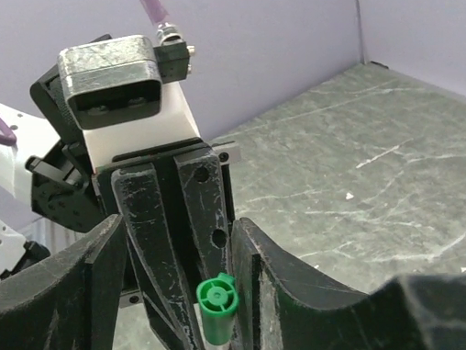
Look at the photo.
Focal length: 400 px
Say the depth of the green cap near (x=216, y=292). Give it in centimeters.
Its depth is about 11.8 cm.

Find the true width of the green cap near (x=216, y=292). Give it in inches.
It's about 0.4 in across.

